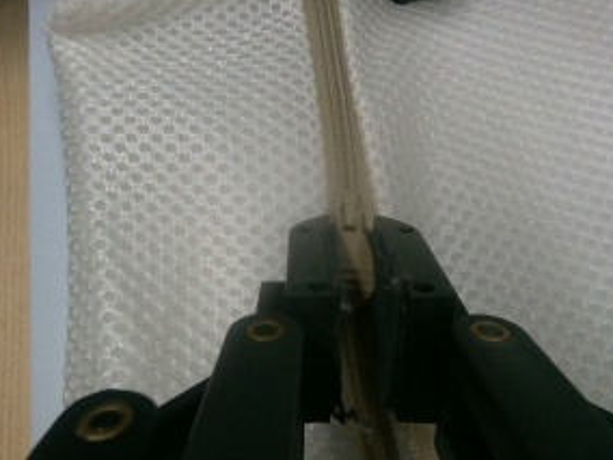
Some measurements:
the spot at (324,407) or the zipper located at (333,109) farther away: zipper located at (333,109)
